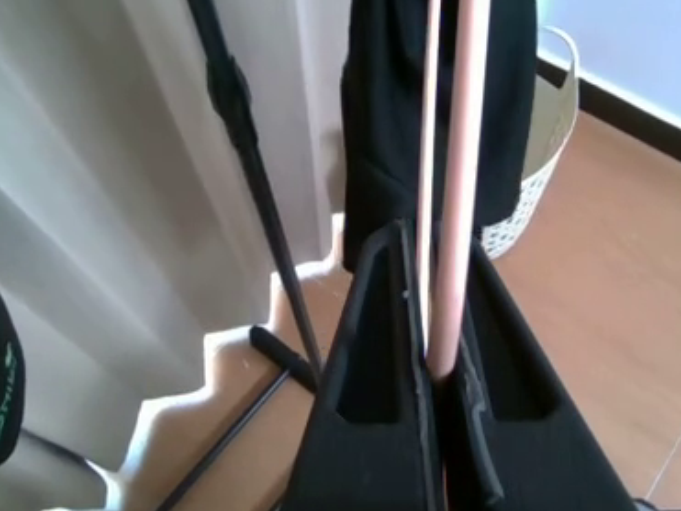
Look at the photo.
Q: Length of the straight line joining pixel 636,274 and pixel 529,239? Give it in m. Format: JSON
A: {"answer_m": 0.24}
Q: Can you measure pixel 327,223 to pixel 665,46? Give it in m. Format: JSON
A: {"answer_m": 0.88}
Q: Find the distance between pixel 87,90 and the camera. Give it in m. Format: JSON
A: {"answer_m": 0.62}
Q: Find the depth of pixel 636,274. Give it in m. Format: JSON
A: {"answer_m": 1.27}
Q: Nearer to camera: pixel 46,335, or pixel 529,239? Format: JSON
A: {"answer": "pixel 46,335"}
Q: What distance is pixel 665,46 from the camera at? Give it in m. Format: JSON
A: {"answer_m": 1.34}
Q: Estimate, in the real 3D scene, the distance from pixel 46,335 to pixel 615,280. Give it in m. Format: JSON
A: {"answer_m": 1.09}
